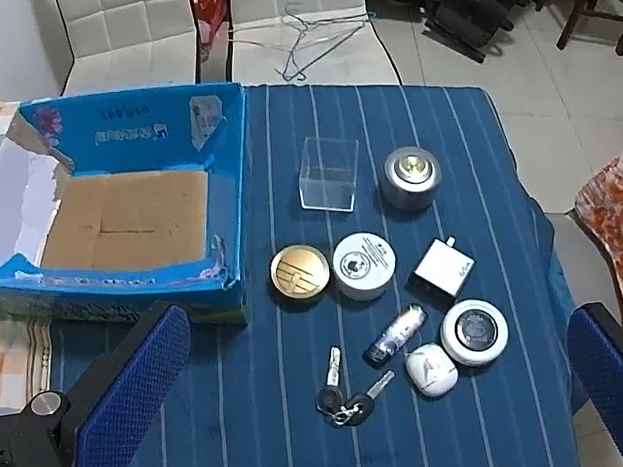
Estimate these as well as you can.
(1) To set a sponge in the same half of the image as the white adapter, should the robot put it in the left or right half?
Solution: Right.
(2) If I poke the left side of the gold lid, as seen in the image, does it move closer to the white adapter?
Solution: Yes.
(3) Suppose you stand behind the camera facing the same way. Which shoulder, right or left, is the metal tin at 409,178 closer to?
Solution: Right.
